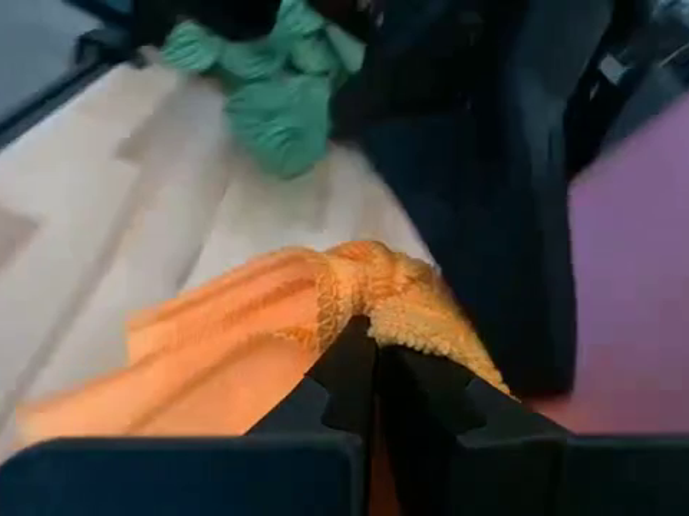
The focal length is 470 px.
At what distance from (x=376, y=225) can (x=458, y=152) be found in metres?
0.39

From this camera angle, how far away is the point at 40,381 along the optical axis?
21.7 cm

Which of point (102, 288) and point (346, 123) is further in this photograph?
point (102, 288)

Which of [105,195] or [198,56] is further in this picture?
[198,56]

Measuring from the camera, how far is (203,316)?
0.12 metres

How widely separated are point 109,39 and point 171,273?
30.7cm

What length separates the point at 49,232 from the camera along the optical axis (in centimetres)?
28.0

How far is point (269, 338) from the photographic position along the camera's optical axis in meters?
0.11

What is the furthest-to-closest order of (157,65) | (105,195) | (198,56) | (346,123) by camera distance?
(157,65) > (198,56) > (105,195) > (346,123)

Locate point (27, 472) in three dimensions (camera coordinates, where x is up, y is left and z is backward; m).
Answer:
(-0.016, 0.024, -0.034)

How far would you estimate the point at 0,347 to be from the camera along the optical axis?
21.8 centimetres

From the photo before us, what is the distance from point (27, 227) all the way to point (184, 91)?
27.3 centimetres

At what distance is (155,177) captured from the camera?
36.9 centimetres

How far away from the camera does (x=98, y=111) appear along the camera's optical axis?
39.5 centimetres

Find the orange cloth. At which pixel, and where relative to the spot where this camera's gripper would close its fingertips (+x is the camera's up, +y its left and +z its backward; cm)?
(307,323), offset (0.4, 1.7, 0.4)

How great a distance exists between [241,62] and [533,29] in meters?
0.35

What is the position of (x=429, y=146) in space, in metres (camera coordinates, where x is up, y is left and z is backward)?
(0.026, -0.020, -0.109)

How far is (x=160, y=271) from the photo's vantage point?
303 mm
